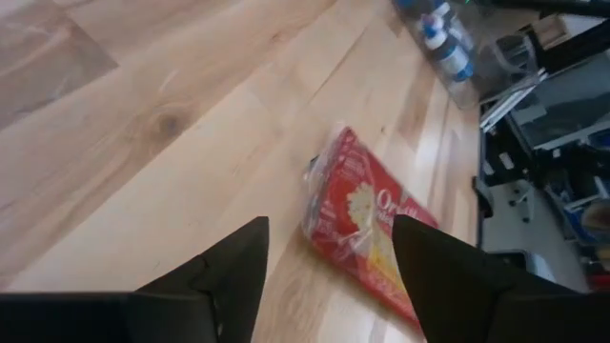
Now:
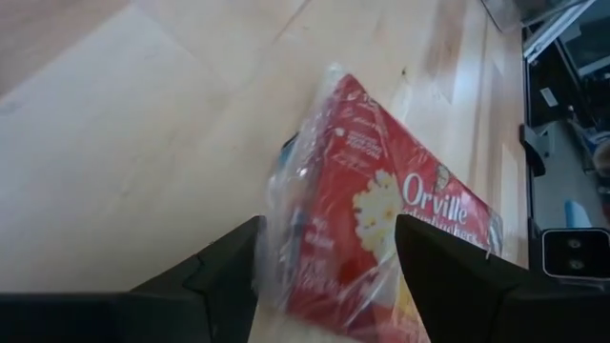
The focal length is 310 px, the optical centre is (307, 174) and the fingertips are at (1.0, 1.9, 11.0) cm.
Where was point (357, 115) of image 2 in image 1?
[352, 150]
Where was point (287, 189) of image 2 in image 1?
[312, 183]
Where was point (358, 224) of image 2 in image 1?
[349, 209]
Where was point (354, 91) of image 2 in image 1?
[350, 136]
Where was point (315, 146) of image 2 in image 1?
[327, 163]
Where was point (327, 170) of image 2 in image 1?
[333, 177]
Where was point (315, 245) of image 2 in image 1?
[326, 214]
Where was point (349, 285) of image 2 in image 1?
[344, 237]
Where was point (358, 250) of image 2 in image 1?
[349, 221]
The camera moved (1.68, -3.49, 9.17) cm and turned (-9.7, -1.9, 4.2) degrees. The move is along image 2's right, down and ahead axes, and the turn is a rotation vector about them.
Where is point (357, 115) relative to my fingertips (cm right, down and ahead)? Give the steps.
Same point in image 1: (352, 150)
Lens distortion: small
Without the rotation = (352, 150) rotated by (9.7, 1.9, -4.2) degrees = (360, 92)
Shift in y = 92 - 115 = -23 px
Pixels from centre = 92 - 174 = -82 px
Depth = (focal length × move down - pixels from centre × move ahead) / shift = (310 × (-3.49) - (-82) × 9.17) / (-23) = (-1081.9 - (-751.94)) / (-23) = -329.96 / (-23) = 14.3 cm
Right of the camera = (x - centre x) × depth / focal length = (357 - 307) × 14.3 / 310 = 2.3 cm
Down from the camera = (y - centre y) × depth / focal length = (115 - 174) × 14.3 / 310 = -2.7 cm
Offset = (right, down, depth) - fingertips = (2.3, -2.7, 14.3) - (1.0, 1.9, 11.0) = (1.3, -4.6, 3.3) cm
Is that point where the fingertips would close? no
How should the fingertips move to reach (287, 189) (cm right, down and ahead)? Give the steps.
Same point in image 1: (312, 183)
Lens distortion: small
Without the rotation = (312, 183) rotated by (9.7, 1.9, -4.2) degrees = (321, 129)
Shift in y = 129 - 189 = -60 px
Pixels from centre = 129 - 174 = -45 px
Depth = (focal length × move down - pixels from centre × move ahead) / shift = (310 × (-3.49) - (-45) × 9.17) / (-60) = (-1081.9 - (-412.65)) / (-60) = -669.25 / (-60) = 11.2 cm
Right of the camera = (x - centre x) × depth / focal length = (287 - 307) × 11.2 / 310 = -0.7 cm
Down from the camera = (y - centre y) × depth / focal length = (189 - 174) × 11.2 / 310 = 0.5 cm
Offset = (right, down, depth) - fingertips = (-0.7, 0.5, 11.2) - (1.0, 1.9, 11.0) = (-1.7, -1.4, 0.2) cm
Is that point where the fingertips would close? maybe
